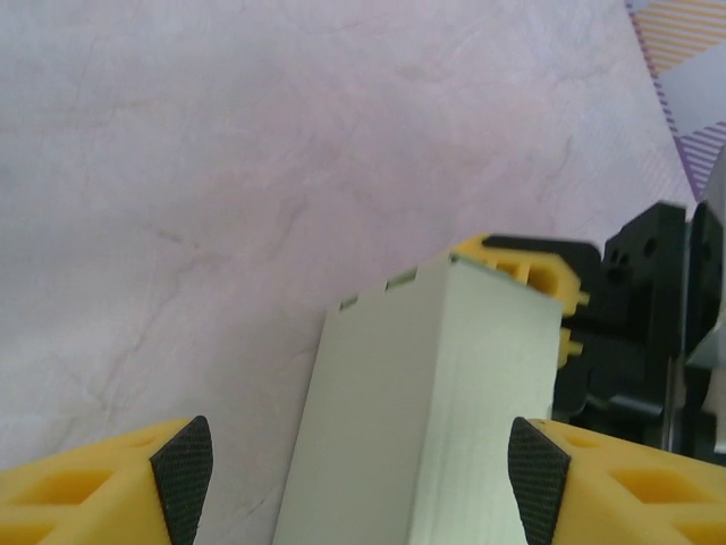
| extra depth of the surface at x=202, y=218 over the surface at x=33, y=271 (centimetres) | 3.8 |
| nearest pick (the pale green paper box seen at x=420, y=421, the surface at x=93, y=153) | pale green paper box seen at x=420, y=421 |
| measured depth of the surface at x=28, y=385 (centimetres) | 14.7 |
| distance from camera to the surface at x=689, y=368 (centimetres) | 12.7 |
| distance from camera to the surface at x=186, y=252 (centimetres) | 18.5 |
| 3D distance between the surface at x=202, y=218 and the surface at x=418, y=367 (centimetres) | 11.8 |
| camera-to-surface at x=418, y=367 distance (centimetres) | 12.4 |
